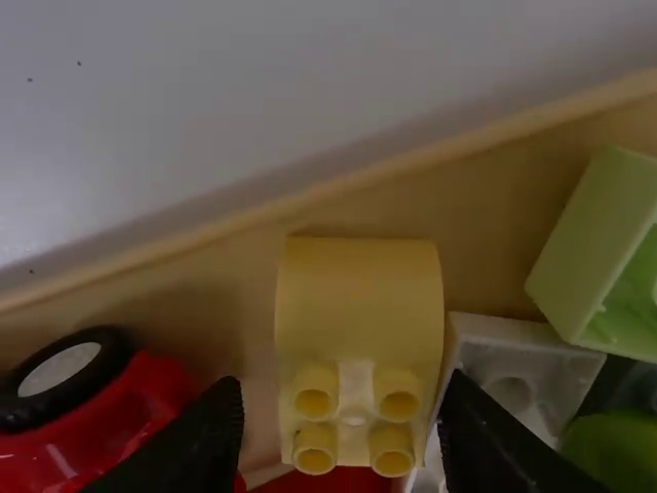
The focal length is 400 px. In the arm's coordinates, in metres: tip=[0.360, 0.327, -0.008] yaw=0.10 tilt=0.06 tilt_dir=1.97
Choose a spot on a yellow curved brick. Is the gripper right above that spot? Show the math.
Yellow curved brick: pixel (358, 298)
Spot straight below the gripper: (339, 395)
Offset right in the image ≈ 0.004 m
Offset up in the image ≈ 0.030 m
Image right, in the arm's axes = (cos(yaw), sin(yaw)) = (cos(0.10), sin(0.10)) = (0.995, 0.100)
Image up, in the arm's axes = (-sin(yaw), cos(yaw)) = (-0.100, 0.995)
Move = offset right × image right + offset up × image up = 0.004 × (0.995, 0.100) + 0.030 × (-0.100, 0.995) = (0.001, 0.030) m
New position = tip + move = (0.360, 0.327) + (0.001, 0.030) = (0.361, 0.357) m
Length of the move = √(0.001² + 0.030²) = 0.030 m
Lined up (within 0.02 m)? 0.030 ≥ 0.02, so no
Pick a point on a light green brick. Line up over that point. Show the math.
Light green brick: pixel (594, 247)
Spot straight below the gripper: (339, 395)
Offset right in the image ≈ 0.047 m
Offset up in the image ≈ 0.040 m
Image right, in the arm's axes = (cos(yaw), sin(yaw)) = (cos(0.10), sin(0.10)) = (0.995, 0.100)
Image up, in the arm's axes = (-sin(yaw), cos(yaw)) = (-0.100, 0.995)
Move = offset right × image right + offset up × image up = 0.047 × (0.995, 0.100) + 0.040 × (-0.100, 0.995) = (0.043, 0.045) m
New position = tip + move = (0.360, 0.327) + (0.043, 0.045) = (0.403, 0.372) m
Length of the move = √(0.043² + 0.045²) = 0.062 m
Lined up already (within 0.02 m)? 0.062 ≥ 0.02, so no
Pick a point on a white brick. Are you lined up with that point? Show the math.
White brick: pixel (512, 374)
Spot straight below the gripper: (339, 395)
Offset right in the image ≈ 0.039 m
Offset up in the image ≈ 0.007 m
Image right, in the arm's axes = (cos(yaw), sin(yaw)) = (cos(0.10), sin(0.10)) = (0.995, 0.100)
Image up, in the arm's axes = (-sin(yaw), cos(yaw)) = (-0.100, 0.995)
Move = offset right × image right + offset up × image up = 0.039 × (0.995, 0.100) + 0.007 × (-0.100, 0.995) = (0.038, 0.011) m
New position = tip + move = (0.360, 0.327) + (0.038, 0.011) = (0.398, 0.338) m
Length of the move = √(0.038² + 0.011²) = 0.040 m
Lined up (within 0.02 m)? 0.040 ≥ 0.02, so no
